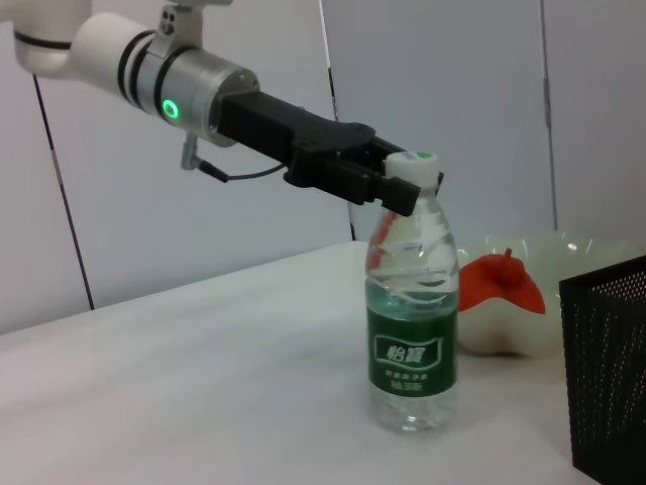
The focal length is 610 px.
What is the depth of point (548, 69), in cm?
58.2
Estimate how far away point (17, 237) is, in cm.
78.6
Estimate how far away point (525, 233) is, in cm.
66.2
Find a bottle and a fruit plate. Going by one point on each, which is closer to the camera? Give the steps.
Bottle: at (411, 265), depth ≈ 36.0 cm
Fruit plate: at (495, 327), depth ≈ 45.7 cm
Comparison: 36.0 < 45.7
Closer: bottle
